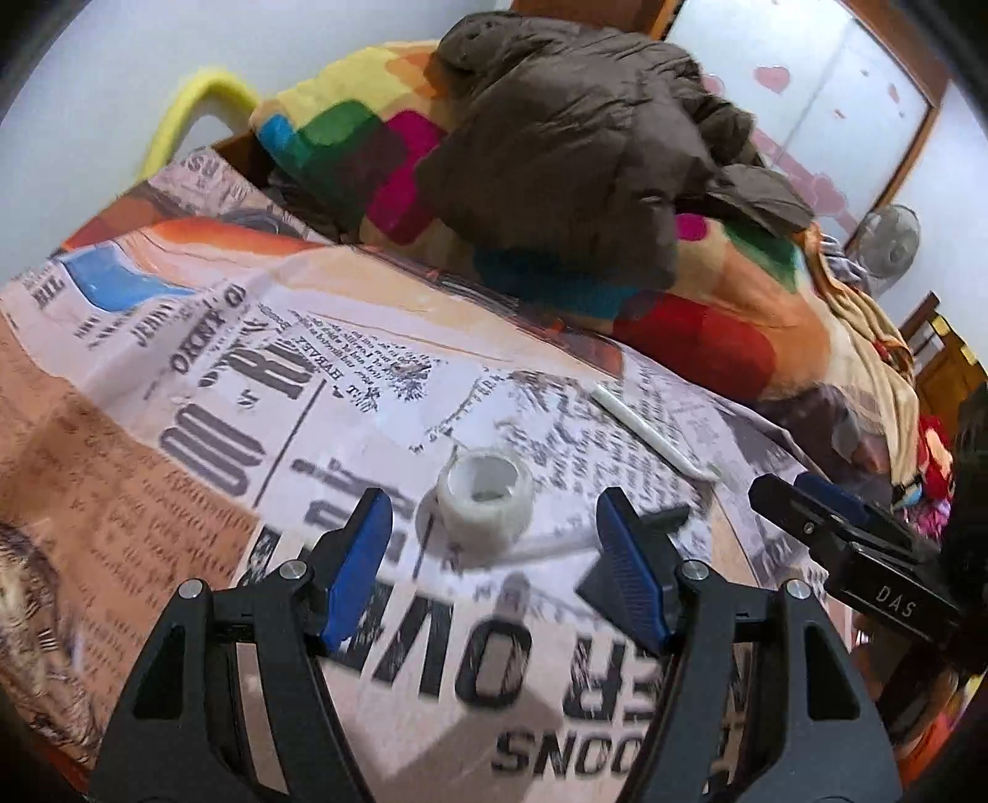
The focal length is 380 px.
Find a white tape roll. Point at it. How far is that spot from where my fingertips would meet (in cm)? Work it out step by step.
Where the fingertips would meet: at (493, 497), depth ≈ 13.1 cm
White tape roll: at (495, 480), depth ≈ 15.3 cm
Ahead = object depth - fingertip depth = 15.3 - 13.1 = 2.2 cm
Right of the fingertips ≈ 0.1 cm
Down from the fingertips ≈ -0.1 cm
Total distance = √(ahead² + right² + down²) = √(2.2² + 0.1² + (-0.1)²) = 2.2 cm
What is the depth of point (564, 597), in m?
0.147
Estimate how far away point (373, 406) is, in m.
0.179
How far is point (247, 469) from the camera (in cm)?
14.0
